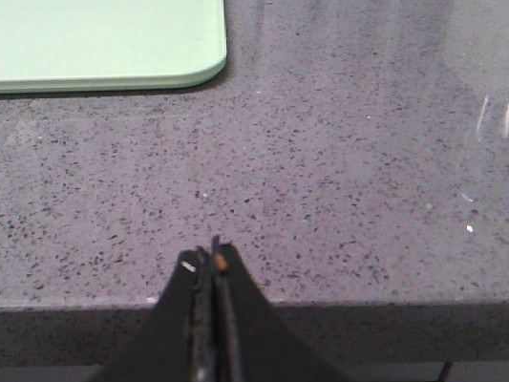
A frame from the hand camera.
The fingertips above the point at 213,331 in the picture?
yes
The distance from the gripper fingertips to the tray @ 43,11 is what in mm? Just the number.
398
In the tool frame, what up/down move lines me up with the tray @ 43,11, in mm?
42 up
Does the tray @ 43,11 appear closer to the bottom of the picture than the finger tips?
no
